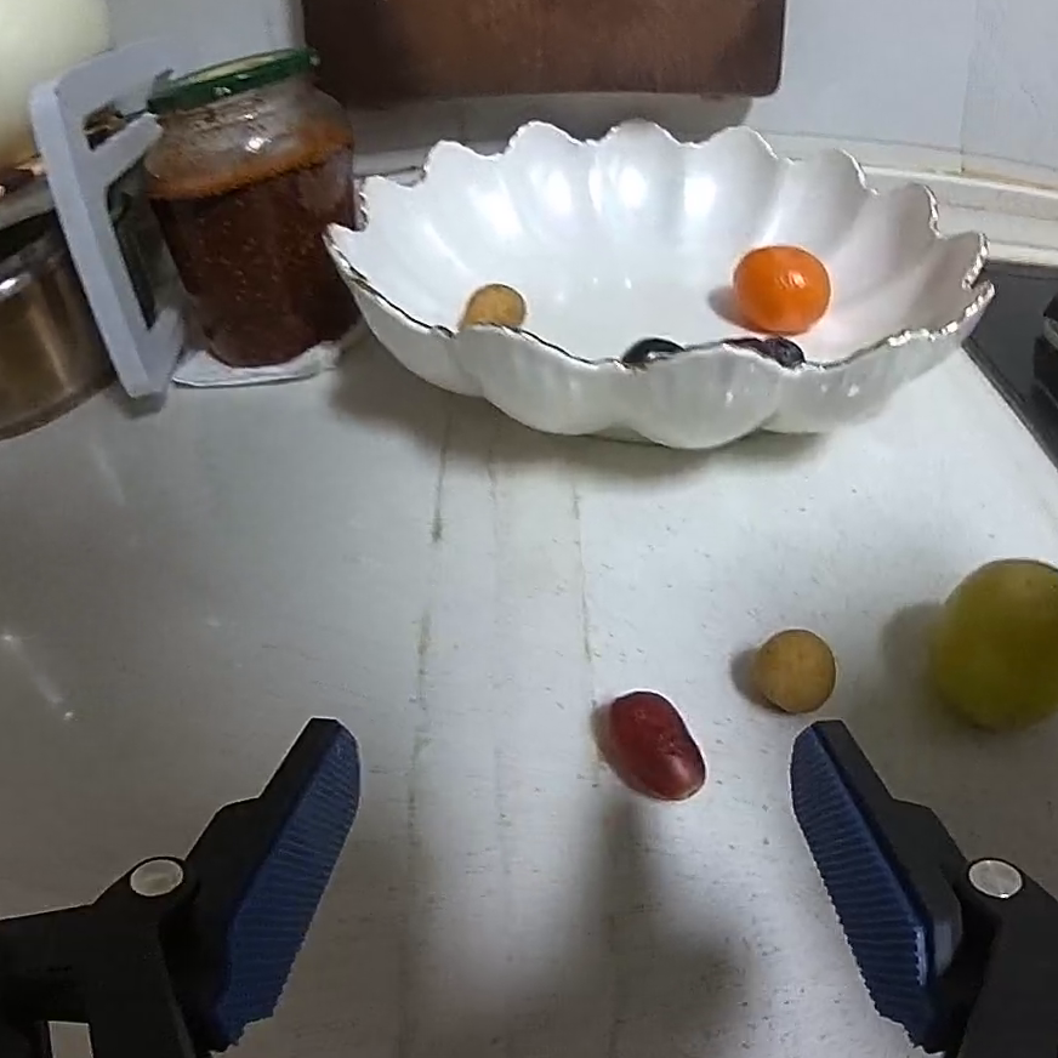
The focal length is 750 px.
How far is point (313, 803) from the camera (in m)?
0.094
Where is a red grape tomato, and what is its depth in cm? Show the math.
Location: (653, 748)
Edge pixels: (621, 695), (677, 801)
Size in the image = √((677 - 621)² + (801 - 695)²) = 120 px
Actual size ≈ 3.1 cm
Depth = focal length × actual size / size in the image = 750 × 3.1 / 120 = 19.4 cm
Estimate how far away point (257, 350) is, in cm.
33.1
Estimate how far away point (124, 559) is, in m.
0.251
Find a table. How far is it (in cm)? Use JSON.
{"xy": [97, 633], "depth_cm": 22.5}
